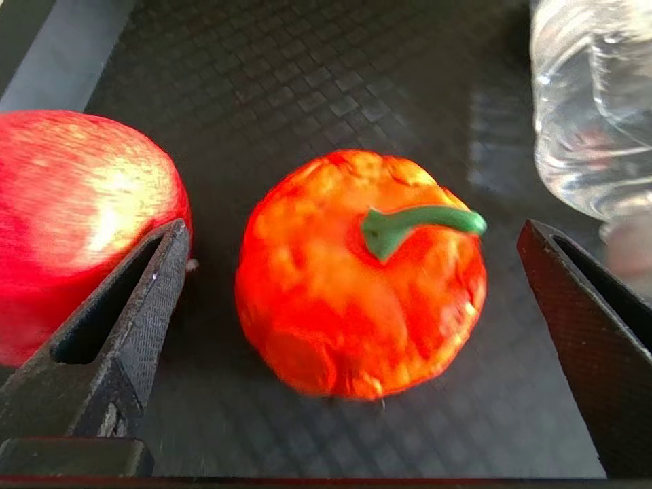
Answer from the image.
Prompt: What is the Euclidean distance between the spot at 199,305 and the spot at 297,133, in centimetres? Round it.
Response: About 9 centimetres

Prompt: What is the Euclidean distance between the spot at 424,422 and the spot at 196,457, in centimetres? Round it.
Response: About 8 centimetres

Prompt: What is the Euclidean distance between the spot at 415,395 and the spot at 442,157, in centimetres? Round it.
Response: About 10 centimetres

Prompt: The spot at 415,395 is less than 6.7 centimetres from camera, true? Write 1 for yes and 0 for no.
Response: 0

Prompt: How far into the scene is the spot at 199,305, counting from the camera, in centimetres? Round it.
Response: About 18 centimetres

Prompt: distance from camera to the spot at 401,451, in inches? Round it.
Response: About 6 inches

